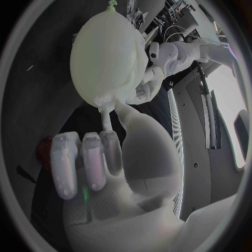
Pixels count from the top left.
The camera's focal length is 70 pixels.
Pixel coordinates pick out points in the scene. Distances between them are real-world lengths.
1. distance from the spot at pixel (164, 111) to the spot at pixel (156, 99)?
Best guess: 0.30 metres.
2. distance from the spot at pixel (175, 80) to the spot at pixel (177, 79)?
Best guess: 0.09 metres.
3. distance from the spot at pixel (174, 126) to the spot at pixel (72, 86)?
Best guess: 2.02 metres.
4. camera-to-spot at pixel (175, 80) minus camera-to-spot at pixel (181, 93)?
About 0.30 metres.
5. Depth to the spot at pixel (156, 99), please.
Close to 1.45 metres.
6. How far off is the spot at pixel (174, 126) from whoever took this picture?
It's about 1.57 metres away.
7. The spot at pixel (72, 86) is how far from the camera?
Roughly 0.17 metres from the viewpoint.
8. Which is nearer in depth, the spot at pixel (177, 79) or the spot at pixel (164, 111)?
That's the spot at pixel (164, 111).
